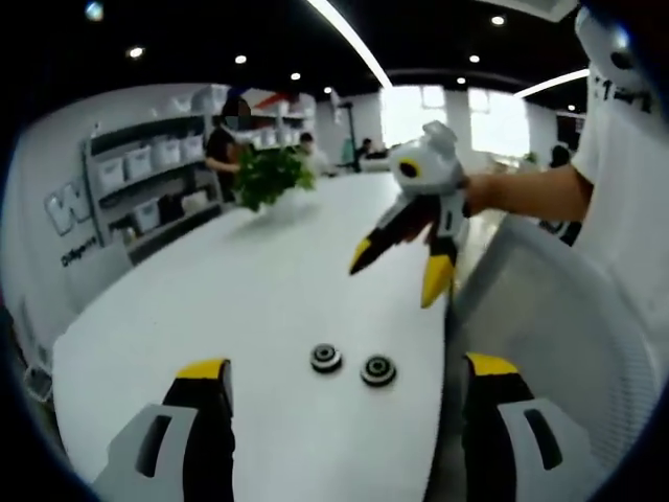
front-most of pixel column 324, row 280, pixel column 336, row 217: pixel column 324, row 280
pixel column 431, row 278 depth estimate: 18.8 cm
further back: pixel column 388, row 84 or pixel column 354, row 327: pixel column 388, row 84
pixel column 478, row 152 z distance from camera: 386.8 cm
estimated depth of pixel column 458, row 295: 32.7 cm
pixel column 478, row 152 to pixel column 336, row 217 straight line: 482.5 cm
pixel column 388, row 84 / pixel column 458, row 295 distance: 528.5 cm
